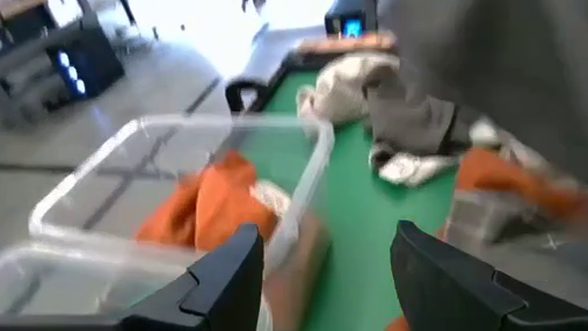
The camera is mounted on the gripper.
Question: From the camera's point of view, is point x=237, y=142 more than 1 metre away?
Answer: Nope

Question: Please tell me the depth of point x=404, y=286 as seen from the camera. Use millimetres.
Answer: 93 millimetres or so.

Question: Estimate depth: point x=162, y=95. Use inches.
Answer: Around 122.6 inches.

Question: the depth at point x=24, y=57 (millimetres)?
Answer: Estimated at 3118 millimetres.

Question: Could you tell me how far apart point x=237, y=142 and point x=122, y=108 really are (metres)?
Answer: Estimated: 2.999 metres.

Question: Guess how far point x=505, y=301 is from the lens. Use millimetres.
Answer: It's roughly 61 millimetres from the lens.

